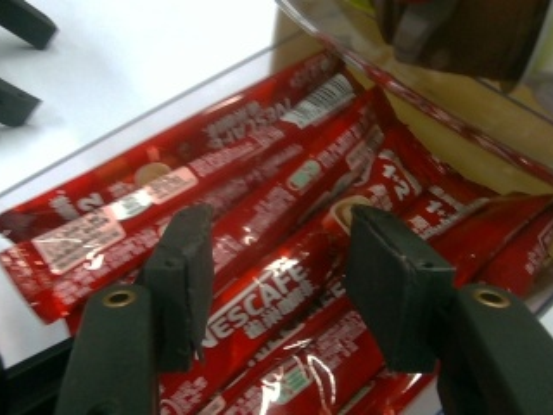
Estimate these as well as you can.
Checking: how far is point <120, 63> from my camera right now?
About 268 mm from the camera.

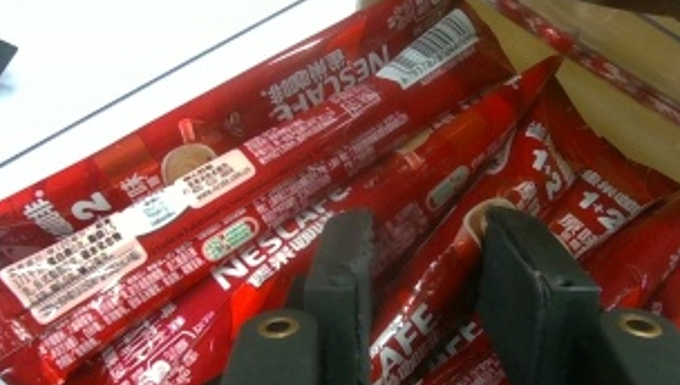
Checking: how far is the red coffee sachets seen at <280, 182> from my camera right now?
About 117 mm from the camera.

